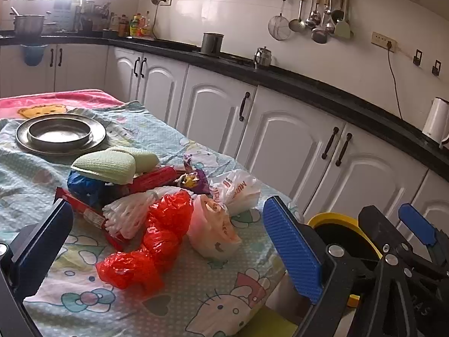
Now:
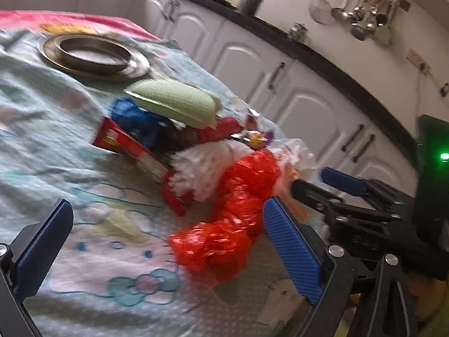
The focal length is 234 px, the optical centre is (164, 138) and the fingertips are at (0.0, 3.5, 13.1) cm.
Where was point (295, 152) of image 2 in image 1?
[233, 182]
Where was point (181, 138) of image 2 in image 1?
[120, 193]
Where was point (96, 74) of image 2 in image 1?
[59, 152]
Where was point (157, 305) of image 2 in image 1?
[95, 313]
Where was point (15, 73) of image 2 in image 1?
out of view
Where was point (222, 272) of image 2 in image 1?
[147, 290]
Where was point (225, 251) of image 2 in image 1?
[127, 271]
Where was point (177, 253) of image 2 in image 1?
[100, 275]
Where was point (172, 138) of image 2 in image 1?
[113, 193]
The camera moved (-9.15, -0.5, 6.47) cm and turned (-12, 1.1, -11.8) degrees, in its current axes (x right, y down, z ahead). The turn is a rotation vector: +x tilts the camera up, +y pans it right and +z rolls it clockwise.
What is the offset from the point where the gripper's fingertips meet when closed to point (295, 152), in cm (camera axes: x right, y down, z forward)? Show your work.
In image 1: (233, 182)
Lens distortion: too large to triangulate
Estimated depth: about 29.0 cm
Right of the camera: about 18.3 cm
Down from the camera: about 2.0 cm
Offset = (right, down, depth) - fingertips = (18.3, 2.0, 29.0) - (0.0, 3.5, 13.1) = (18.3, -1.5, 15.9) cm
Between the fingers? no
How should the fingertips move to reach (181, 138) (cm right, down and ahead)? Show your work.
In image 1: (120, 193)
Lens distortion: small
Corrected for the turn = (120, 193) rotated by (12, -1.1, 11.8) degrees = (111, 133)
Shift in x = 111 - 181 = -70 px
Pixels from centre = 111 - 164 = -53 px
Depth = (focal length * move right - pixels from centre * move ahead) / shift = (234 * (-9.15) - (-53) * 6.47) / (-70) = (-2141.1 - (-342.91)) / (-70) = -1798.19 / (-70) = 25.7 cm
Right of the camera = (x - centre x) * depth / focal length = (181 - 164) * 25.7 / 234 = 1.9 cm
Down from the camera = (y - centre y) * depth / focal length = (138 - 138) * 25.7 / 234 = 0.0 cm
Offset = (right, down, depth) - fingertips = (1.9, 0.0, 25.7) - (0.0, 3.5, 13.1) = (1.9, -3.5, 12.6) cm
Between the fingers? no
